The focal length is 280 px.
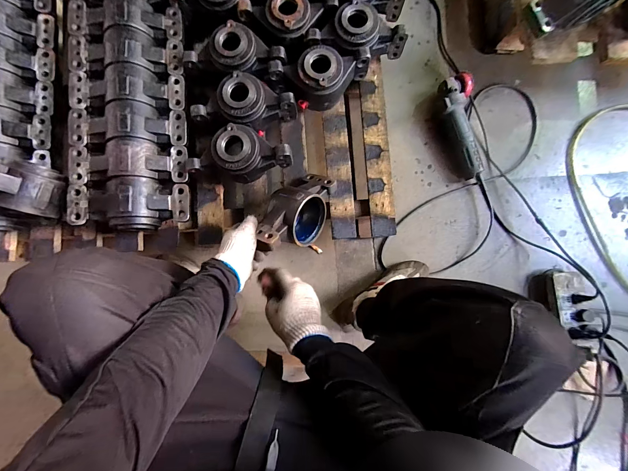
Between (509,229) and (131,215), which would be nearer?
(131,215)

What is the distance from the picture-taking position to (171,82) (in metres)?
0.63

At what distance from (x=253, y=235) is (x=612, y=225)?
865 mm

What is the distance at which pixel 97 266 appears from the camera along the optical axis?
12.64 inches

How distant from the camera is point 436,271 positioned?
2.410ft

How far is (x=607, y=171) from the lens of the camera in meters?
0.70

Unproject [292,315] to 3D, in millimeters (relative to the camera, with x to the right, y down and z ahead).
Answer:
(-33, 122, 426)

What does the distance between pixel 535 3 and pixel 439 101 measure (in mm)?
252

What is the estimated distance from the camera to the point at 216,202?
665 millimetres

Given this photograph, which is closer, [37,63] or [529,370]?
[529,370]

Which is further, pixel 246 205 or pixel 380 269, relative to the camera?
pixel 380 269

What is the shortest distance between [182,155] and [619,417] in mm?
1153

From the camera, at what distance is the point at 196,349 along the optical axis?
0.35 metres

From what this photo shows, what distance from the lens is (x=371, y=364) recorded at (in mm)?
376

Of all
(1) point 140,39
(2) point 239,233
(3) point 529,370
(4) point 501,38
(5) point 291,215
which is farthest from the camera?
(4) point 501,38

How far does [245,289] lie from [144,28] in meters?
0.64

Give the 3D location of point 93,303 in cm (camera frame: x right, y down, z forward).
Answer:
(-23.9, 7.3, 30.3)

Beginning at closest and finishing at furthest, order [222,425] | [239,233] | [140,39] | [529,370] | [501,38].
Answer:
[529,370], [222,425], [239,233], [140,39], [501,38]

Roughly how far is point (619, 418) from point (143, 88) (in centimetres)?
130.0

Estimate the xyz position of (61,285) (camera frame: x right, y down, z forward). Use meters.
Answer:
(-0.261, 0.051, 0.288)

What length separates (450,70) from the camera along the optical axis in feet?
2.50

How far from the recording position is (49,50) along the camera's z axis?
2.146 ft

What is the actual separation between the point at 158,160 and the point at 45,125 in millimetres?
295
